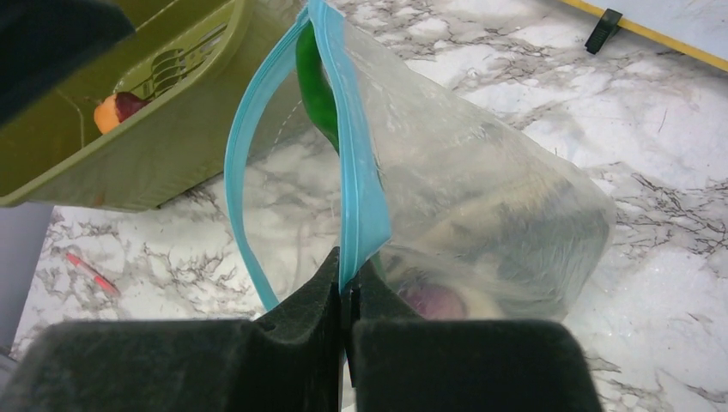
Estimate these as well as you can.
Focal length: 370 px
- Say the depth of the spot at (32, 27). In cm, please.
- ~14.0 cm
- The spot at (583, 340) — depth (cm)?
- ~29.3 cm
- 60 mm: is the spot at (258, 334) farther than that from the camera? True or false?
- false
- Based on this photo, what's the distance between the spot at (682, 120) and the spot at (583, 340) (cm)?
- ~19.4 cm
